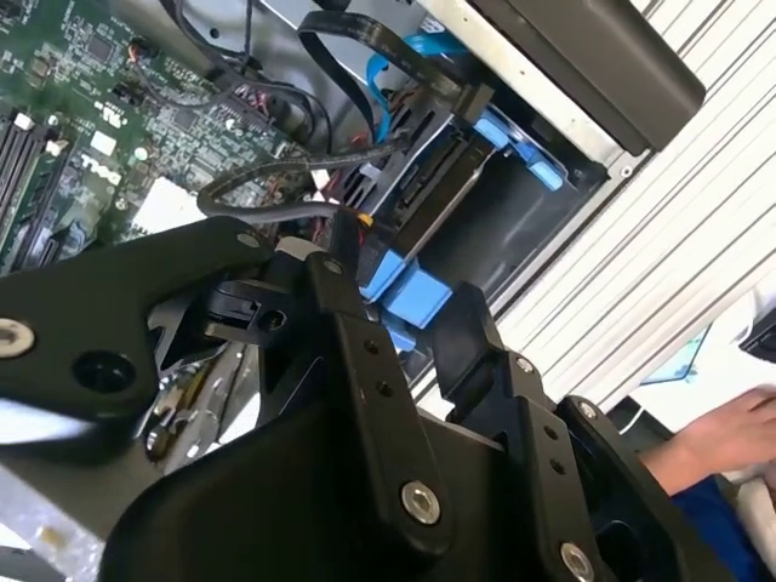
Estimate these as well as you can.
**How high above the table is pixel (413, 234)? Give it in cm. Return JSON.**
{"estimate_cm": 14.3}

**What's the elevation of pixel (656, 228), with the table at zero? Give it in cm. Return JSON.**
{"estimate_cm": 0.0}

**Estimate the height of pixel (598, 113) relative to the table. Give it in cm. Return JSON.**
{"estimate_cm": 15.8}

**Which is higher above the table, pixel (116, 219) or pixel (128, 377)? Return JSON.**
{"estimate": "pixel (128, 377)"}

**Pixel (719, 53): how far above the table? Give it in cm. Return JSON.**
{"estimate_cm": 0.0}

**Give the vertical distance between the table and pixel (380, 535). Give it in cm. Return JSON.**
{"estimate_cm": 31.1}

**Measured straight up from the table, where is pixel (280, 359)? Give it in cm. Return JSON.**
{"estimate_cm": 25.9}

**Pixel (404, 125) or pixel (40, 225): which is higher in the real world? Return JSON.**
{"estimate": "pixel (404, 125)"}

